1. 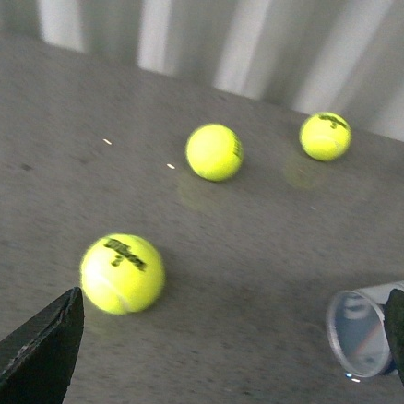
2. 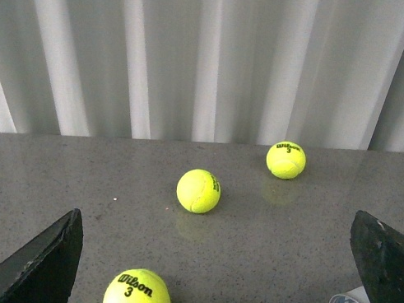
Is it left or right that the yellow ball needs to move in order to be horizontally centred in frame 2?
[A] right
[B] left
A
